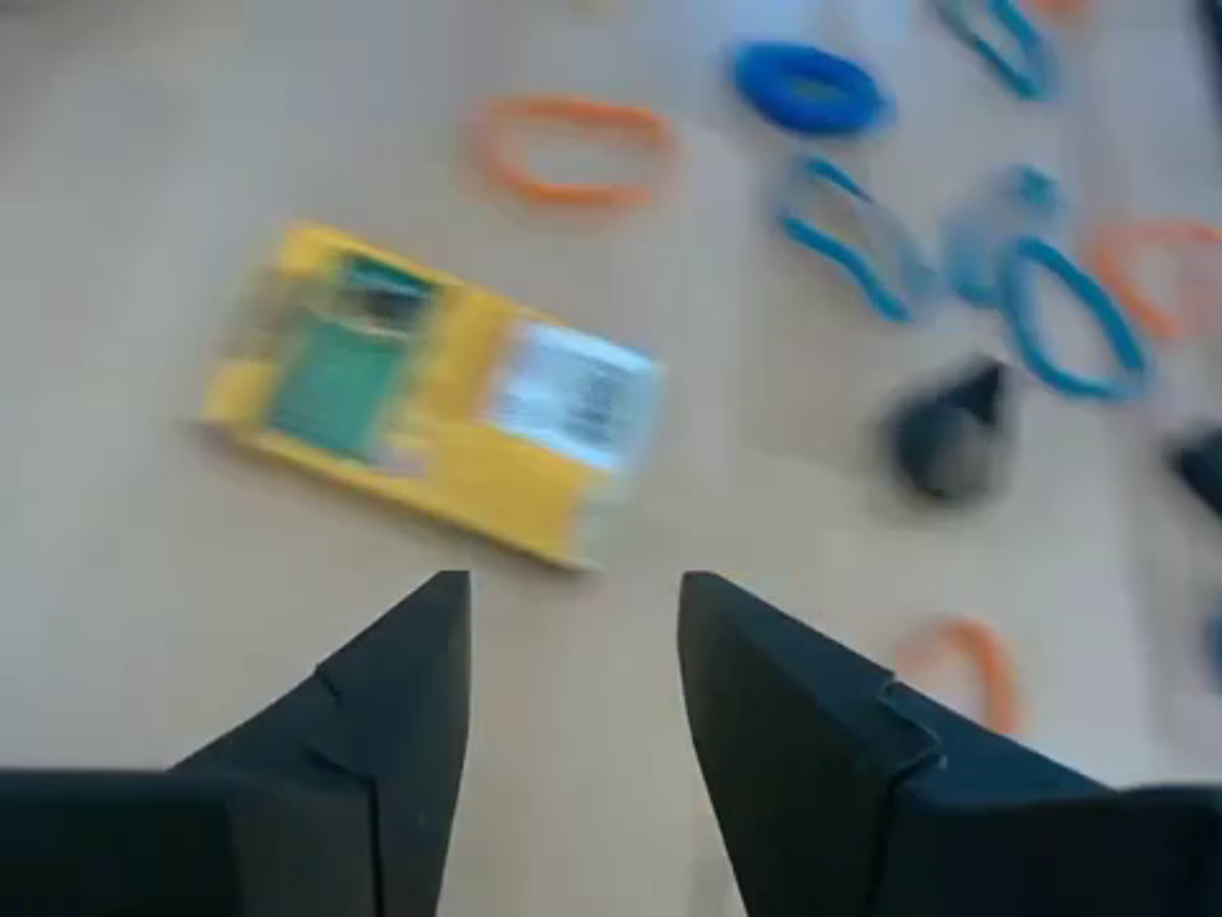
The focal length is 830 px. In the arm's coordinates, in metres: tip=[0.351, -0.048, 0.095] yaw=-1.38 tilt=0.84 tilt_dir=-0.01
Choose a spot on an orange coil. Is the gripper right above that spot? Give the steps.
Orange coil: at (632, 123)
Going straight down, the gripper lands at: (445, 733)
Offset right in the image ≈ 0.061 m
Offset up in the image ≈ 0.213 m
Image right, in the arm's axes = (cos(yaw), sin(yaw)) = (cos(-1.38), sin(-1.38)) = (0.190, -0.982)
Image up, in the arm's axes = (-sin(yaw), cos(yaw)) = (0.982, 0.190)
Move = offset right × image right + offset up × image up = 0.061 × (0.190, -0.982) + 0.213 × (0.982, 0.190) = (0.221, -0.019) m
Target = tip + move = (0.351, -0.048) + (0.221, -0.019) = (0.572, -0.067) m
Length of the move = √(0.221² + (-0.019)²) = 0.222 m
Lined up (within 0.02 m)? 0.222 ≥ 0.02, so no
